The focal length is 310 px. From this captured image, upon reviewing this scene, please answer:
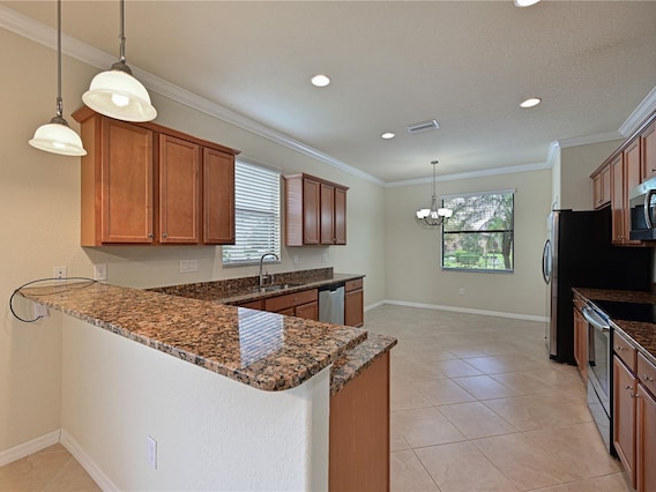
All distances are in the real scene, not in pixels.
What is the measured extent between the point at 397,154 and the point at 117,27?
3.83 meters

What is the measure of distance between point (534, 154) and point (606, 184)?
1.81 m

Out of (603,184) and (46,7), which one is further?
(603,184)

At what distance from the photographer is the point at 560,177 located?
170 inches

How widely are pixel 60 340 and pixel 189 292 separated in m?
1.01

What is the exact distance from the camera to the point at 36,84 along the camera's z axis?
211cm

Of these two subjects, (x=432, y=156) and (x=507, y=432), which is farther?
(x=432, y=156)

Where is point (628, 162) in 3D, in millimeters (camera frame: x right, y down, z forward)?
(2658, -739, 2715)

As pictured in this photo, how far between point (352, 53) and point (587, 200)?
383 cm

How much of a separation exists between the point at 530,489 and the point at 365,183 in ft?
17.8

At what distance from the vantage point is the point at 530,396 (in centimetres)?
282

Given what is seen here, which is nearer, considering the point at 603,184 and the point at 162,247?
the point at 162,247

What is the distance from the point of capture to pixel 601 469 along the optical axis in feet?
6.26

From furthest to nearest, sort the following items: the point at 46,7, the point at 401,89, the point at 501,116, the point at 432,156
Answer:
the point at 432,156 → the point at 501,116 → the point at 401,89 → the point at 46,7

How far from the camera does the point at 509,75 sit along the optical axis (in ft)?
8.74

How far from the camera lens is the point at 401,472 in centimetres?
190

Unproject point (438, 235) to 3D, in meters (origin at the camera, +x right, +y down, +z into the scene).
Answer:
(2.34, -0.23, 6.55)

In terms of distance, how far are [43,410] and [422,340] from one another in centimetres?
411

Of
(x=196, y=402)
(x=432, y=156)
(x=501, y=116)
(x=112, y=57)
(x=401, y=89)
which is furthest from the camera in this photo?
(x=432, y=156)

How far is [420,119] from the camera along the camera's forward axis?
3.58m

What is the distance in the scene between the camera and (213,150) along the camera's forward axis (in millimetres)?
2913

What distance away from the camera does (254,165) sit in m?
3.82

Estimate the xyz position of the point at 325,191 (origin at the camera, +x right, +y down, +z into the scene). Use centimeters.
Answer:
(-4, -81, 457)
